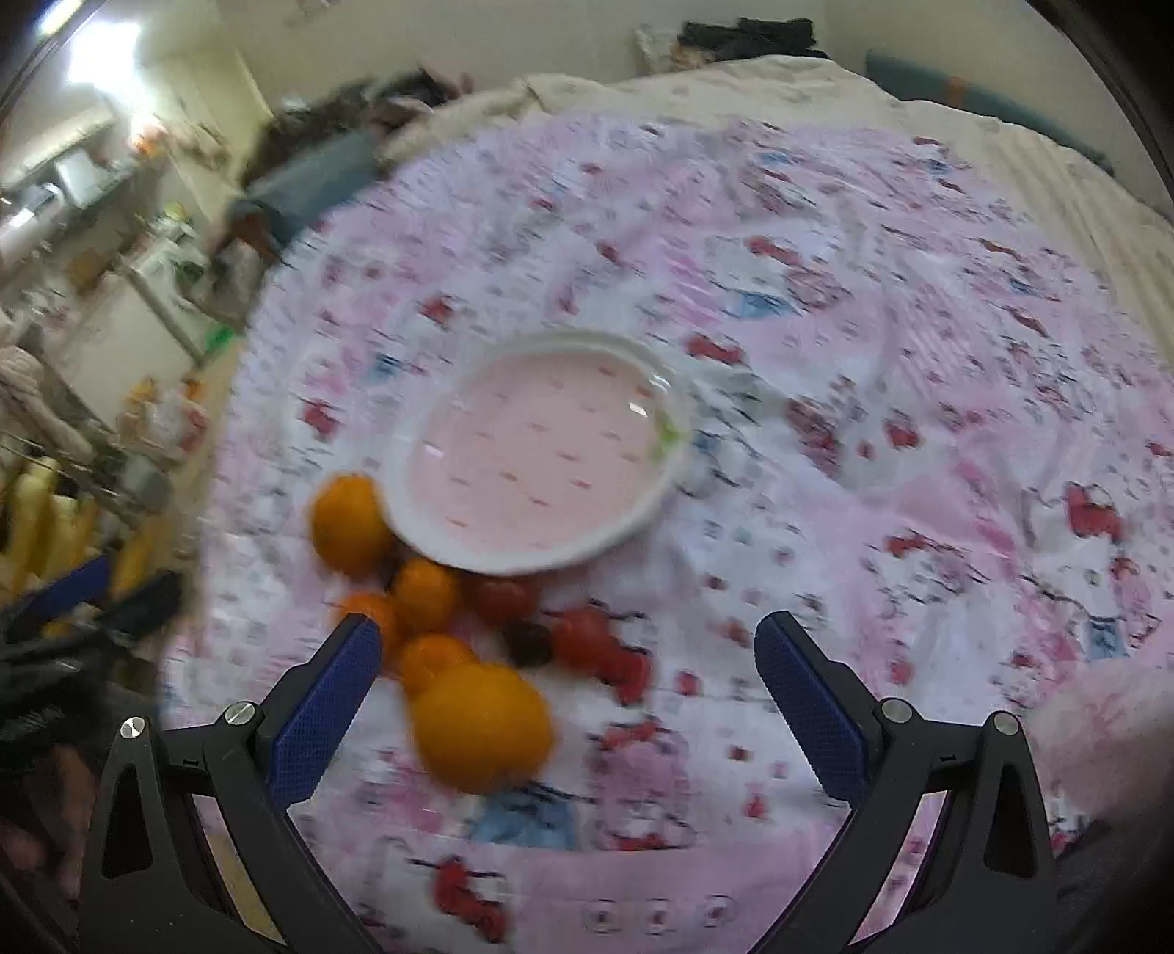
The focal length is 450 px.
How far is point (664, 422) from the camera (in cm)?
26.9
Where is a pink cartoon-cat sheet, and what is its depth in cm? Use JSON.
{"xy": [935, 435], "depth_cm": 21.6}
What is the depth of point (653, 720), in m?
0.179
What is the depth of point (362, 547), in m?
0.247
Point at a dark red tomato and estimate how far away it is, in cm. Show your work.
Location: (503, 601)
Edges: (505, 578), (505, 624)
Span in pixels = 624 - 578 = 46 px
Real span ≈ 2.3 cm
Distance from the camera = focal length × real span / span in pixels = 450 × 2.3 / 46 = 22.5 cm
